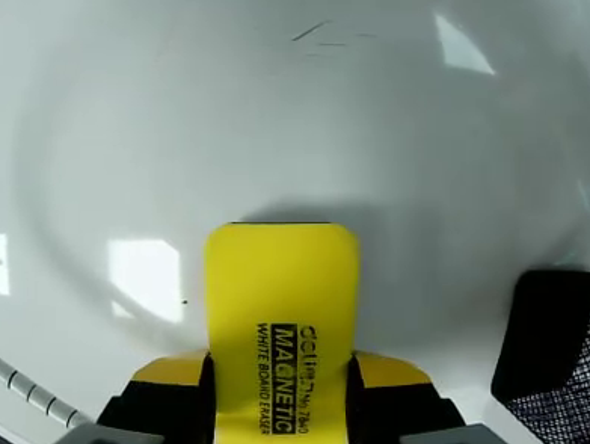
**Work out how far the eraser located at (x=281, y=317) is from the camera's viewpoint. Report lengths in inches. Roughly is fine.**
4 in

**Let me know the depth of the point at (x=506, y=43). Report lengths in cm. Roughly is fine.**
13 cm

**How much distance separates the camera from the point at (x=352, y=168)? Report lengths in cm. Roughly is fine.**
13 cm

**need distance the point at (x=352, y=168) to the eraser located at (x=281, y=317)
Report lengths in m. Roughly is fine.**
0.07 m

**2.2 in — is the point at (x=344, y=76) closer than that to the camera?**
no

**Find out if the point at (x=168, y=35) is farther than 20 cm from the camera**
no

